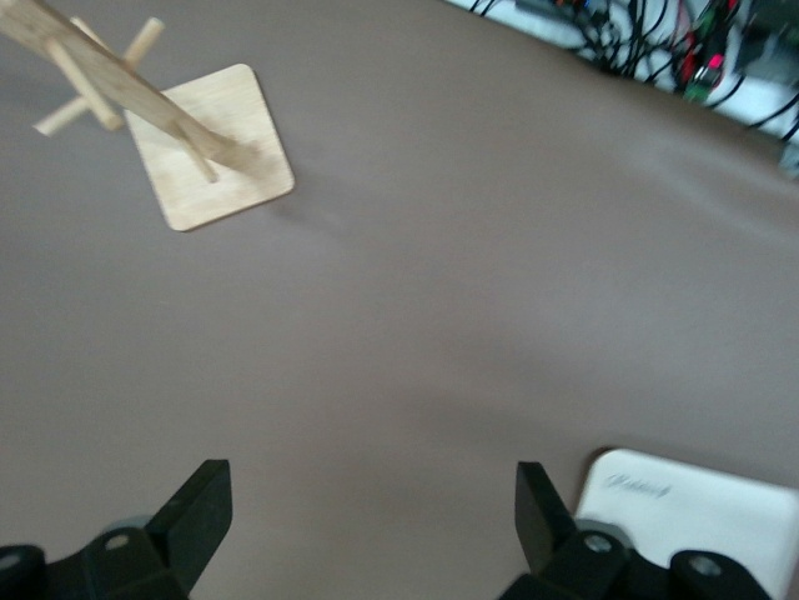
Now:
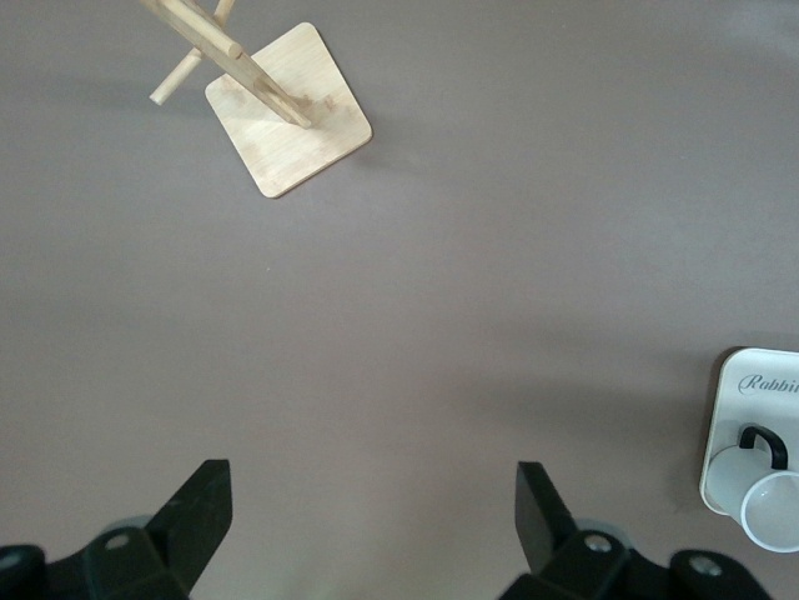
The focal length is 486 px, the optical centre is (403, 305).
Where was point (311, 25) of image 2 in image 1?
[249, 68]
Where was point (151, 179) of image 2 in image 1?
[50, 188]
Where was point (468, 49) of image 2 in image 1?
[401, 123]
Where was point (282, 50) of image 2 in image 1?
[216, 86]
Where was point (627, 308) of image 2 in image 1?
[516, 395]
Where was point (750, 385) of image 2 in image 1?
[616, 483]
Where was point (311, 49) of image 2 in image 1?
[245, 91]
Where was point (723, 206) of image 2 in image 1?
[614, 313]
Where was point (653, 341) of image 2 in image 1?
[536, 430]
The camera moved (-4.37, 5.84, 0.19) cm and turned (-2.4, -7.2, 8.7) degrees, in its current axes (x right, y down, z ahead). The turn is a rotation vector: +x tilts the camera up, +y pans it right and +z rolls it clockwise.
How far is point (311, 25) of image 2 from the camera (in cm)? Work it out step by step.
Match in image 1: (249, 68)
Lens distortion: small
Without the rotation = (249, 68) rotated by (2.4, 7.2, -8.7) degrees = (277, 73)
Shift in y = 73 - 25 = 48 px
Pixels from centre = 73 - 305 = -232 px
Depth = (focal length · move down - pixels from centre · move ahead) / shift = (486 · 5.84 - (-232) · 0.19) / 48 = (2838.24 - (-44.08)) / 48 = 2882.32 / 48 = 60.0 cm
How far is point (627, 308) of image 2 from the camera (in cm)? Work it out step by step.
Match in image 1: (516, 395)
Lens distortion: small
Without the rotation = (516, 395) rotated by (2.4, 7.2, -8.7) degrees = (593, 354)
Shift in y = 354 - 308 = 46 px
Pixels from centre = 354 - 305 = 49 px
Depth = (focal length · move down - pixels from centre · move ahead) / shift = (486 · 5.84 - 49 · 0.19) / 46 = (2838.24 - 9.31) / 46 = 2828.93 / 46 = 61.5 cm
